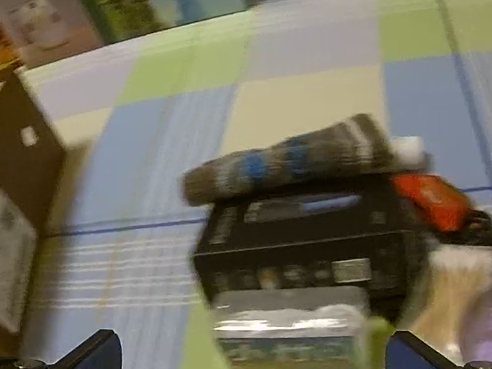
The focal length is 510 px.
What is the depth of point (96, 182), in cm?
46.9
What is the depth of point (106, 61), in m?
0.618
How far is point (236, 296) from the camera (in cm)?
28.4
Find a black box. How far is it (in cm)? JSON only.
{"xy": [355, 232], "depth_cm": 28.1}
